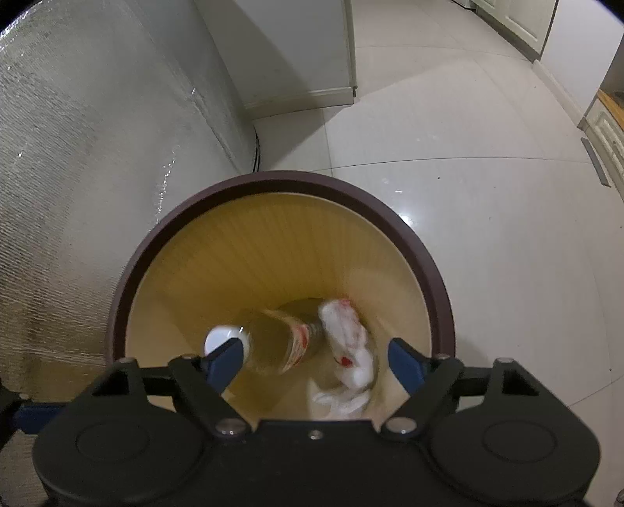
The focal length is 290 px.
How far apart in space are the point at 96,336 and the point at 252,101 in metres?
0.91

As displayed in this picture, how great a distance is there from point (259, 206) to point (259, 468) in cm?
21.8

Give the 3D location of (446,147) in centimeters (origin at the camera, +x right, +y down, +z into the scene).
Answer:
(41.1, -39.8, 81.0)

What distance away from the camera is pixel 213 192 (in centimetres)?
22.0

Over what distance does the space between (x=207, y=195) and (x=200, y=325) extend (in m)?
0.15

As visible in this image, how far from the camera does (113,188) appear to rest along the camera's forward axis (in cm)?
29.5

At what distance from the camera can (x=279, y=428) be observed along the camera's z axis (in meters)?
0.06

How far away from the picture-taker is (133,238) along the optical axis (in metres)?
0.34

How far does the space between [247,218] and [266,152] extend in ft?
2.41

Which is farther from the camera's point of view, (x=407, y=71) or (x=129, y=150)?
(x=407, y=71)

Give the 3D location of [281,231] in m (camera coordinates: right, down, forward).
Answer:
(-0.034, -0.036, 0.265)

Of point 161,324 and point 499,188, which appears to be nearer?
point 161,324

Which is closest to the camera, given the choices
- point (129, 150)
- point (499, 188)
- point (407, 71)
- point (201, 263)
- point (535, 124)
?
point (201, 263)

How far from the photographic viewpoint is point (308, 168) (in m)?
0.84

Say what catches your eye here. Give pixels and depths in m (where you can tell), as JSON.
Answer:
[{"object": "crumpled white bag", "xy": [351, 351], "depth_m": 0.371}, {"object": "bottle", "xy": [281, 343]}]

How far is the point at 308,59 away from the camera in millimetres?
741

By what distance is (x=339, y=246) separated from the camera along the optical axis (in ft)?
0.87

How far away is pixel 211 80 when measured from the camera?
0.56 meters
